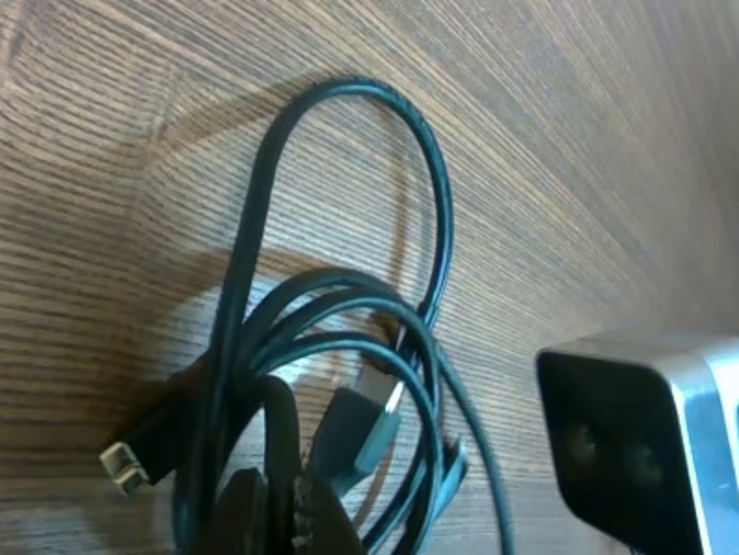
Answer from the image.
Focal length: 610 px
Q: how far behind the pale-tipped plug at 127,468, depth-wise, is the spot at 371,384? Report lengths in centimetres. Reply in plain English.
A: 7 cm more distance.
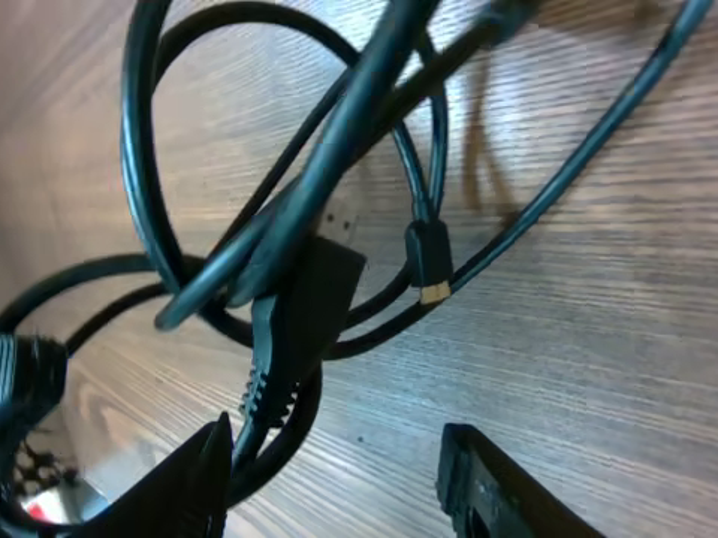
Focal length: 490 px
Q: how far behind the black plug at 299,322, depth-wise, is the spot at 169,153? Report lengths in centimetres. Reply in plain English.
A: 21 cm more distance.
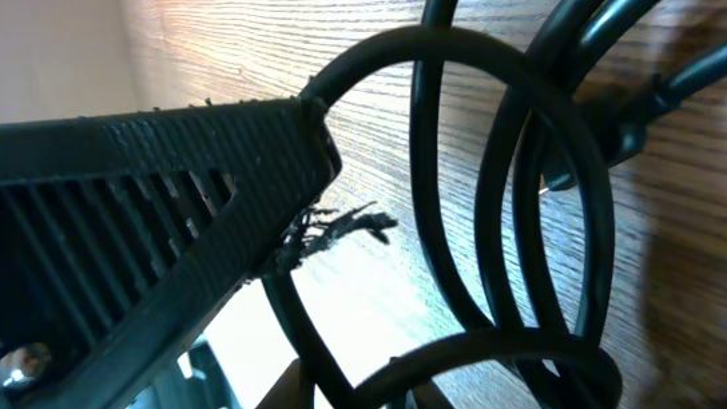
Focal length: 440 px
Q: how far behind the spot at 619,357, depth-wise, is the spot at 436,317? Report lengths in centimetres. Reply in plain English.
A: 6 cm more distance.
